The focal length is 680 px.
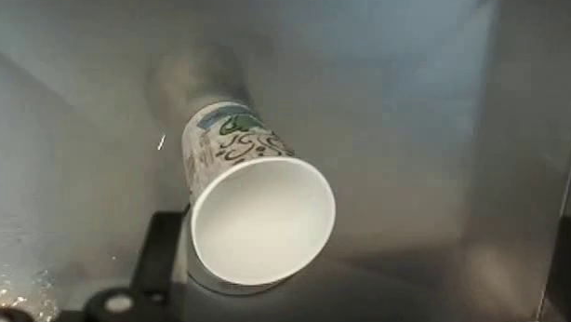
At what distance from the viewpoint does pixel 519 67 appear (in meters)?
0.546

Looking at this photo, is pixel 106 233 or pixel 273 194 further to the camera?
pixel 106 233

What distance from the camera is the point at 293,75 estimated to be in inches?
19.29

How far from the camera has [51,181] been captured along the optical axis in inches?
18.41

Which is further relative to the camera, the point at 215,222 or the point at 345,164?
the point at 345,164

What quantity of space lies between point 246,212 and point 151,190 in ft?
0.383

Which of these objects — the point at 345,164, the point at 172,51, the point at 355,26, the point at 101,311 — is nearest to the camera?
the point at 101,311

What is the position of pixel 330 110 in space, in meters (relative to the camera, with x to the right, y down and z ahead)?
(0.033, -0.038, 0.512)

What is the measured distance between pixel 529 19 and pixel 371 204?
7.27 inches

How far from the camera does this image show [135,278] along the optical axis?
12.4 centimetres

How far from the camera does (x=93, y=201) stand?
484mm

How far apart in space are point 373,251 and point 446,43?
0.184 m

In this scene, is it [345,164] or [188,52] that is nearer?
[188,52]

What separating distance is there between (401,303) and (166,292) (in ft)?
1.711

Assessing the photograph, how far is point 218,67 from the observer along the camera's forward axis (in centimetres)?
47.0

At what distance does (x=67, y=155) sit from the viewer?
46.3cm

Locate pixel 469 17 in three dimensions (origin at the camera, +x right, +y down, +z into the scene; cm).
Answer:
(13.4, -10.5, 51.3)

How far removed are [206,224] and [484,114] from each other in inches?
10.64

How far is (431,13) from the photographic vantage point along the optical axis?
50.2 cm

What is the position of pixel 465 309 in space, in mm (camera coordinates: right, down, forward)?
(166, 138, 647)

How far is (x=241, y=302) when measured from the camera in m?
0.566

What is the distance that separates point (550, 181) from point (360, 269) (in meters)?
0.181

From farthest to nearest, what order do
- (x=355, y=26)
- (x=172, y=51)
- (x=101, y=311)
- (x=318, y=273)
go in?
1. (x=318, y=273)
2. (x=355, y=26)
3. (x=172, y=51)
4. (x=101, y=311)
